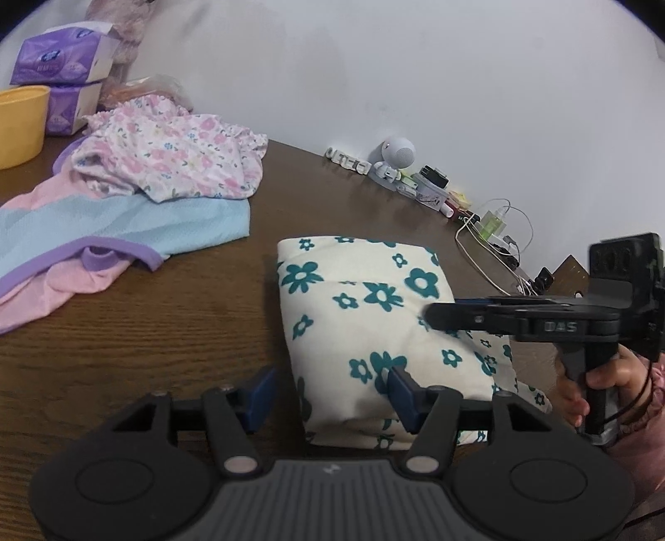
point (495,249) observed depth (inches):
33
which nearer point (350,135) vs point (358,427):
point (358,427)
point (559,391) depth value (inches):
8
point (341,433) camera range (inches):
6
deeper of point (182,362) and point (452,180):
point (452,180)
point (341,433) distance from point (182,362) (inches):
4
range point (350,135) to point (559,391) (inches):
26
